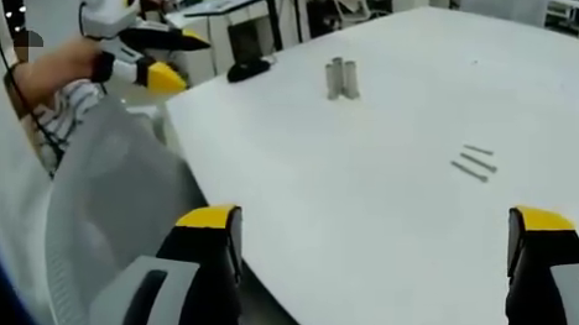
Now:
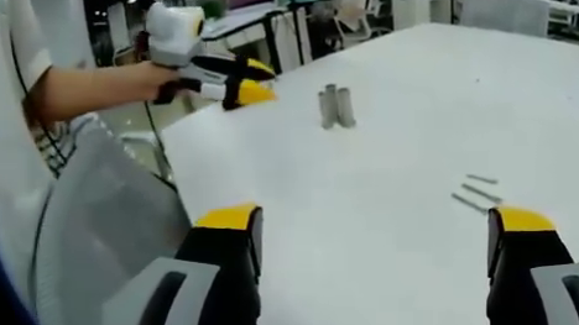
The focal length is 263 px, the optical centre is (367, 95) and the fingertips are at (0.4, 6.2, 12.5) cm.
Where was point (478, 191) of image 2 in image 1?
[475, 161]
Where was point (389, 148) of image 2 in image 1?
[392, 120]
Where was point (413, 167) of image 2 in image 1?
[415, 138]
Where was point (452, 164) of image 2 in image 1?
[451, 139]
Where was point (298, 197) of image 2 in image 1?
[303, 164]
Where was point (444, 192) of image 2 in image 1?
[444, 162]
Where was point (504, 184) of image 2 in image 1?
[499, 157]
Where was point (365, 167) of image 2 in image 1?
[369, 136]
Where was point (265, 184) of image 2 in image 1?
[271, 152]
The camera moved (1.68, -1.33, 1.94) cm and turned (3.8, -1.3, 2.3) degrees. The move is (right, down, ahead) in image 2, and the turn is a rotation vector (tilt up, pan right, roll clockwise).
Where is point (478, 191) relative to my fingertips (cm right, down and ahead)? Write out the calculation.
Match in image 1: (475, 161)
Lens distortion: too large to triangulate
Estimated depth ≈ 27.1 cm
Right of the camera ≈ 12.9 cm
Down from the camera ≈ 11.2 cm
Offset = (right, down, depth) - fingertips = (12.9, 11.2, 27.1) - (0.4, 6.2, 12.5) = (12.5, 5.0, 14.6) cm
If I closed now, would that point be between the fingertips? no
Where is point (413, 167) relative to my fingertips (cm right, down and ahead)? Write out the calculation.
Match in image 1: (415, 138)
Lens distortion: too large to triangulate
Estimated depth ≈ 32.8 cm
Right of the camera ≈ 6.0 cm
Down from the camera ≈ 9.3 cm
Offset = (right, down, depth) - fingertips = (6.0, 9.3, 32.8) - (0.4, 6.2, 12.5) = (5.6, 3.1, 20.3) cm
If I closed now, would that point be between the fingertips? no
